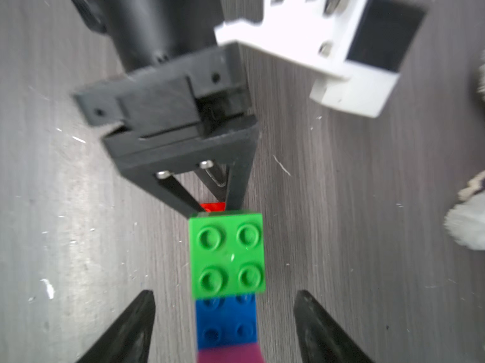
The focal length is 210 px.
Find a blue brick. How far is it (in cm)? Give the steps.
Position in the image: (227, 327)
Endpoints: (196, 324), (256, 318)
Size in pixels = √((256 - 196)² + (324 - 318)²) = 60 px
Real size ≈ 2.9 cm
Depth = focal length × real size / size in pixels = 210 × 2.9 / 60 = 10.2 cm
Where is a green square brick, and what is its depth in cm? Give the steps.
Position in the image: (225, 235)
Endpoints: (190, 256), (263, 252)
Size in pixels = √((263 - 190)² + (256 - 252)²) = 73 px
Real size ≈ 3.1 cm
Depth = focal length × real size / size in pixels = 210 × 3.1 / 73 = 8.9 cm
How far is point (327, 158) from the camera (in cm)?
19.8
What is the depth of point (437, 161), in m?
0.212
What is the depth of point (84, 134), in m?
0.175
